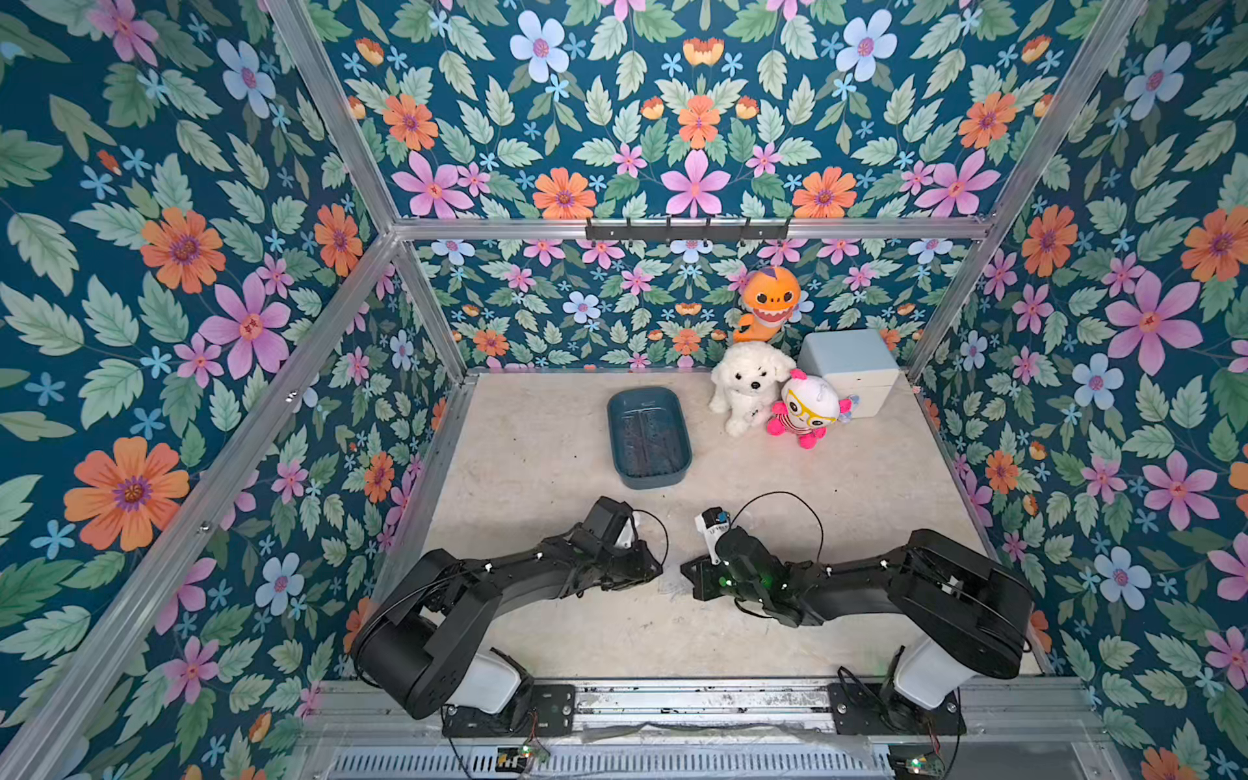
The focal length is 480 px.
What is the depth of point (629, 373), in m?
1.25
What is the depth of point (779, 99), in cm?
78.8
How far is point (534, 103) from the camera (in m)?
0.79
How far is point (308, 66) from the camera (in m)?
0.73
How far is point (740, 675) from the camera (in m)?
0.80
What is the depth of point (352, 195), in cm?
86.3
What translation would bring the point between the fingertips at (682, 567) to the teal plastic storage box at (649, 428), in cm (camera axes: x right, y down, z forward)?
-6.9, -25.2, 23.1
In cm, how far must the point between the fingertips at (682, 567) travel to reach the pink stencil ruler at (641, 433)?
32.9
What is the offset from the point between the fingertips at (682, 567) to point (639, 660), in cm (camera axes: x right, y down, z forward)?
-7.8, 13.0, -8.1
